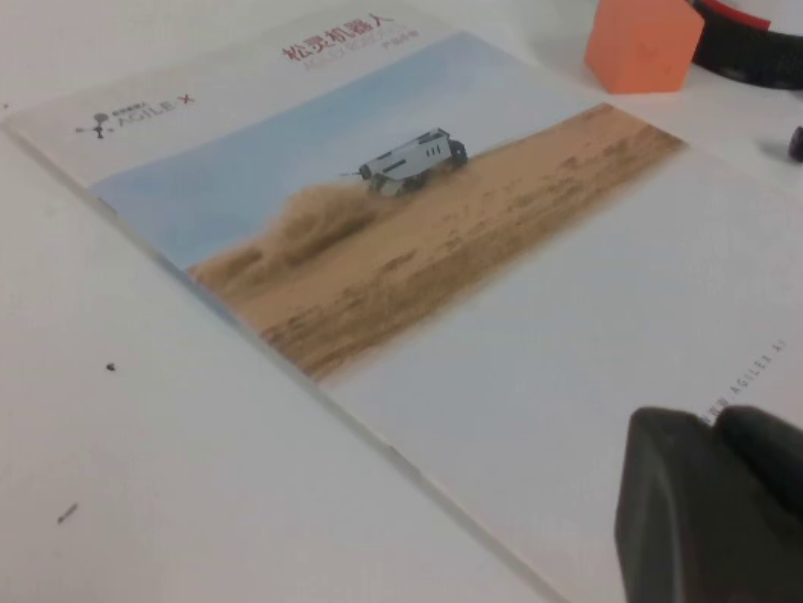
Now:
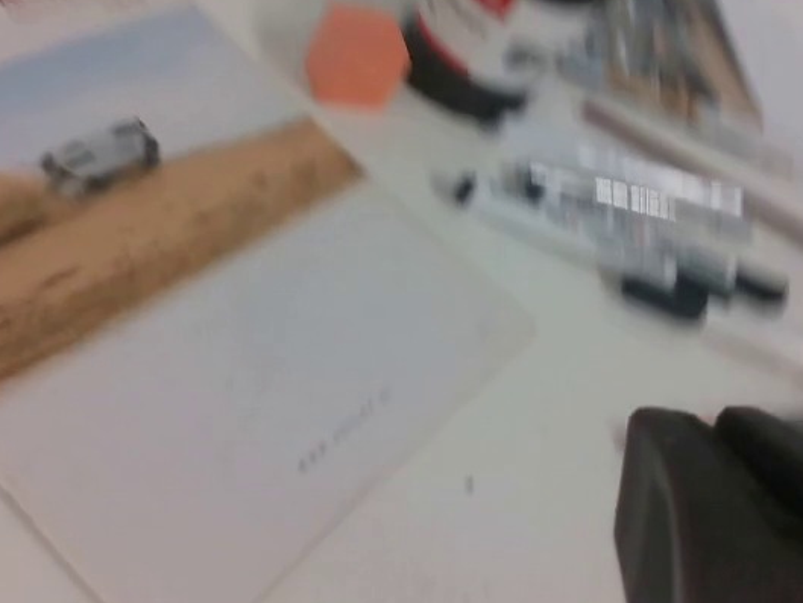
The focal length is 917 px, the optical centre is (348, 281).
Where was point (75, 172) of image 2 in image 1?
[391, 176]
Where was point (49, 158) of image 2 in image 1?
[366, 168]
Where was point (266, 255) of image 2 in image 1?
[598, 224]
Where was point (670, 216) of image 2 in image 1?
out of view
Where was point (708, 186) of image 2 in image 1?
out of view
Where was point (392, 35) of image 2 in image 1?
[680, 6]
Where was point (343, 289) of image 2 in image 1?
[693, 246]
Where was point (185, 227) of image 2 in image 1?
[508, 208]
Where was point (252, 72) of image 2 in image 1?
[537, 78]
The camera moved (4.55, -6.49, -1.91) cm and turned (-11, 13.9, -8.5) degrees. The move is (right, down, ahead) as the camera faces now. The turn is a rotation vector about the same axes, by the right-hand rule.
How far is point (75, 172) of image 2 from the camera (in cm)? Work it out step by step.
In image 1: (391, 176)
Lens distortion: small
Corrected for the turn = (391, 176) rotated by (11, -13.9, 8.5) degrees = (193, -21)
Disparity in y = -21 - 172 = -193 px
Pixels from centre = -21 - 281 = -302 px
Depth = (focal length * move down - pixels from centre * move ahead) / disparity = (917 * (-6.49) - (-302) * (-1.91)) / (-193) = (-5951.33 - 576.82) / (-193) = -6528.15 / (-193) = 33.8 cm
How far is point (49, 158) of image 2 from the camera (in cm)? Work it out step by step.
In image 1: (366, 168)
Lens distortion: small
Corrected for the turn = (366, 168) rotated by (11, -13.9, 8.5) degrees = (168, -36)
Disparity in y = -36 - 158 = -194 px
Pixels from centre = -36 - 281 = -317 px
Depth = (focal length * move down - pixels from centre * move ahead) / disparity = (917 * (-6.49) - (-317) * (-1.91)) / (-194) = (-5951.33 - 605.47) / (-194) = -6556.8 / (-194) = 33.8 cm
